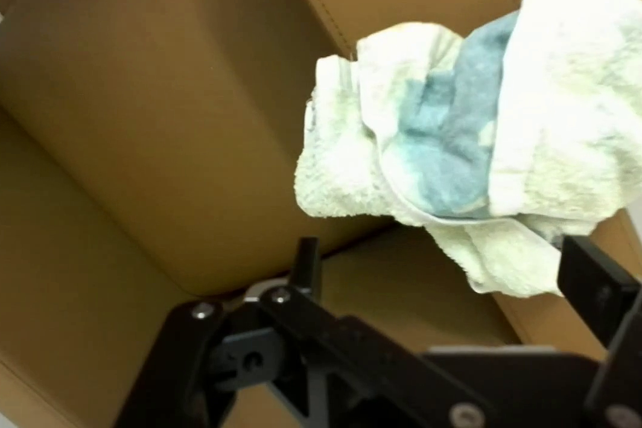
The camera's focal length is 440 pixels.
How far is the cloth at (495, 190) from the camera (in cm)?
26.2
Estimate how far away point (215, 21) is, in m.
0.488
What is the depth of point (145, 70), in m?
0.536
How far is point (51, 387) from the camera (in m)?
0.553
